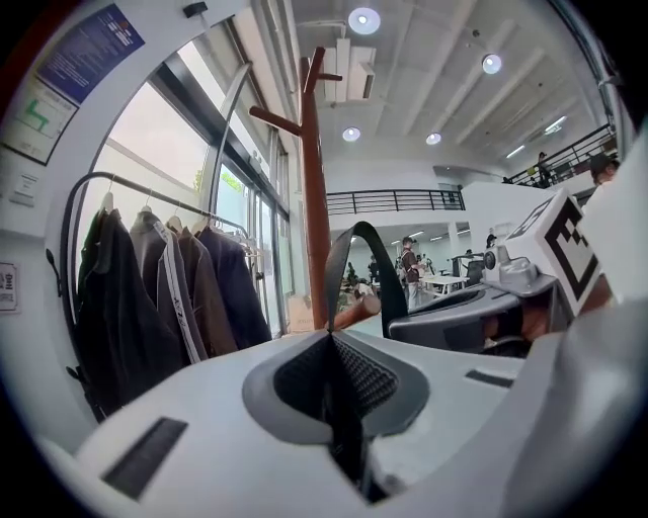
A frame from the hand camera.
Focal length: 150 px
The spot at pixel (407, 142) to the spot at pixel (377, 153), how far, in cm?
142.0 cm.

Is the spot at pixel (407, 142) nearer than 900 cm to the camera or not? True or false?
True.

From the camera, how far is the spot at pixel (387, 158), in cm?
454.2 cm.

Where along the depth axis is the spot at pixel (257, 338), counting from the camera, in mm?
583 mm.

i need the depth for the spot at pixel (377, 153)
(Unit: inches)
179.3 in.

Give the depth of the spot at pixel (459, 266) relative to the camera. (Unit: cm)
402.4 cm.

